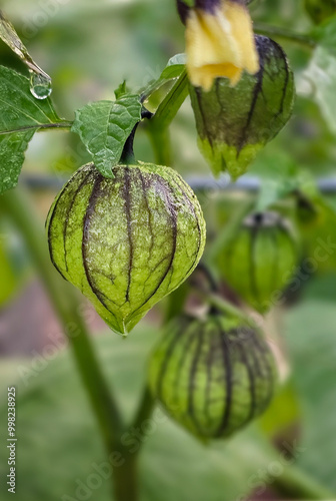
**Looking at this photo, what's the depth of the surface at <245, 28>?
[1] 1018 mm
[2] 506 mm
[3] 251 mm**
[3]

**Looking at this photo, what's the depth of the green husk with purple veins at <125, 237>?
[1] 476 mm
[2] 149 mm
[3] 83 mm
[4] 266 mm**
[4]

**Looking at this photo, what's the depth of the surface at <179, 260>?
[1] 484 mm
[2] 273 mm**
[2]

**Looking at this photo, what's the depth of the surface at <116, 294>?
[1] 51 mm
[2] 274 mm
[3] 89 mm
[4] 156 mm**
[2]

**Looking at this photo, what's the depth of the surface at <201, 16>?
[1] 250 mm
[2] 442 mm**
[1]

